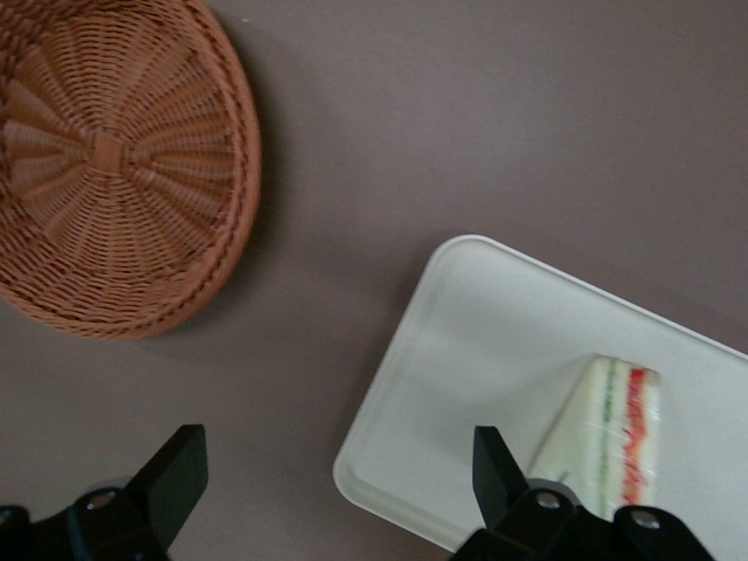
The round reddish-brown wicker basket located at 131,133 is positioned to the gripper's left.
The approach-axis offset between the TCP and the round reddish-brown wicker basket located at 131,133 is 23.0cm.
